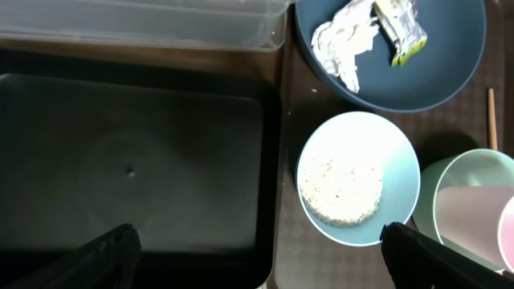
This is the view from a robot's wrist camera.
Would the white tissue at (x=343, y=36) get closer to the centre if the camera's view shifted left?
no
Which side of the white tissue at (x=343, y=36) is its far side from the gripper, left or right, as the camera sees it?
right
